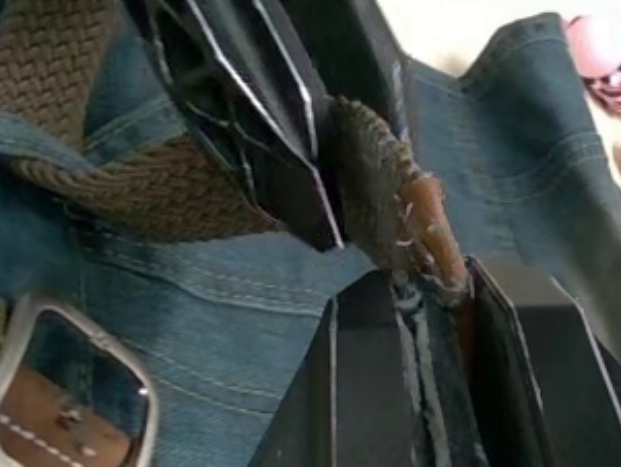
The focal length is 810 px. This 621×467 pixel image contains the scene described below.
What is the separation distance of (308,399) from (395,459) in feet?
0.04

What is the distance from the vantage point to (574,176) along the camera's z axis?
0.38 metres

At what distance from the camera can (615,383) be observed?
2.65 inches

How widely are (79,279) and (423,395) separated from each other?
0.15m

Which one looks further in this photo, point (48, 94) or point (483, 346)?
point (48, 94)

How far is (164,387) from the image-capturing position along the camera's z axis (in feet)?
0.71

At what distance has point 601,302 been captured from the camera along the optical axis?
1.182 feet

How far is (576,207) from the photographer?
1.219 ft

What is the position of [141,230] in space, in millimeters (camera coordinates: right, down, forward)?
(-41, -1, 205)

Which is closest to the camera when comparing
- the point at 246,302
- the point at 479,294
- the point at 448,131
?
the point at 479,294

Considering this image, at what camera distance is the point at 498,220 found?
37.3 cm

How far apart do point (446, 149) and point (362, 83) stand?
21.1 cm

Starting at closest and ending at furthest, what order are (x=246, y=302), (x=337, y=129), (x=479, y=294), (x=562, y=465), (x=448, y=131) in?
(x=562, y=465)
(x=479, y=294)
(x=337, y=129)
(x=246, y=302)
(x=448, y=131)

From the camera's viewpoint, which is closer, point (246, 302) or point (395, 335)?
point (395, 335)

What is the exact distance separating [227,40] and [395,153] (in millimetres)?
41

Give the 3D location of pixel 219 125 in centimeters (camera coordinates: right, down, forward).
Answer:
(-1.6, -1.9, 14.7)

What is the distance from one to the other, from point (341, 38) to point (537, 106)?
23.6 cm

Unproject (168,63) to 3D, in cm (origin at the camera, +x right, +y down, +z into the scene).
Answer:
(-2.6, -3.1, 15.2)

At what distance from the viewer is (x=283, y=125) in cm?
13.6

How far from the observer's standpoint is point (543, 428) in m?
0.06

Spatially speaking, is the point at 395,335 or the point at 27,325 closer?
the point at 395,335

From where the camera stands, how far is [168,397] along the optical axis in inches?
8.44

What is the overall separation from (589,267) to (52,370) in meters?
0.26
